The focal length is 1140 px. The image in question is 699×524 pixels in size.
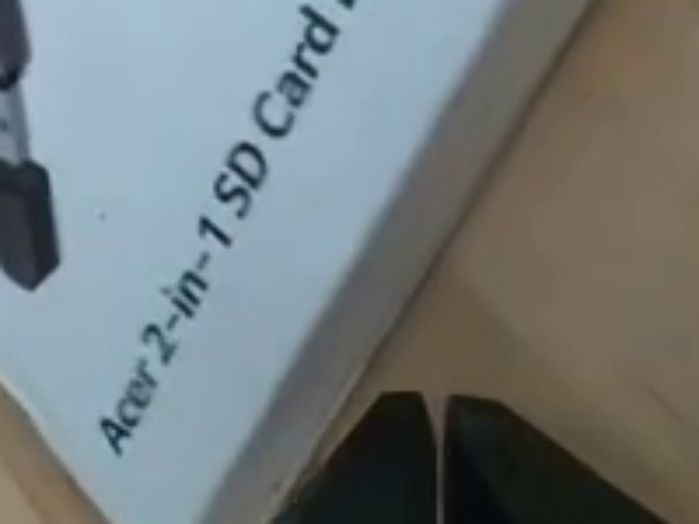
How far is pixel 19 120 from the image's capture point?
0.387 feet

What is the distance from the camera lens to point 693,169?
0.092 m

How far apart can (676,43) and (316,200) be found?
0.032 meters

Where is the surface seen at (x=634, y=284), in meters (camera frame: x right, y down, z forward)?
(0.024, 0.002, 0.096)

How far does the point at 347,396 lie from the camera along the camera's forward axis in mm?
109

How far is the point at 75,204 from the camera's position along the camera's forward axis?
0.375 ft

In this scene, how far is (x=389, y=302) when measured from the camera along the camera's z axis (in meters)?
0.102

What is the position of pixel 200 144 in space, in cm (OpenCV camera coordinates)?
(-1.3, -1.1, 10.4)

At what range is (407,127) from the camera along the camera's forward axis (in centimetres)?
9.1

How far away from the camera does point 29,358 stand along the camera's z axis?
12.2 centimetres

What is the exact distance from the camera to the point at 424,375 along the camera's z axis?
0.107 metres

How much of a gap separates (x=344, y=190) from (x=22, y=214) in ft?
0.136

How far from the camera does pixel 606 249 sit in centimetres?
9.7

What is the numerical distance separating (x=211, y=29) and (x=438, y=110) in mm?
24

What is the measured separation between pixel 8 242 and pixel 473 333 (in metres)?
0.051

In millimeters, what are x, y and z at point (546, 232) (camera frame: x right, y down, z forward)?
(17, -3, 100)

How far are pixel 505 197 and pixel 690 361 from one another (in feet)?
0.070
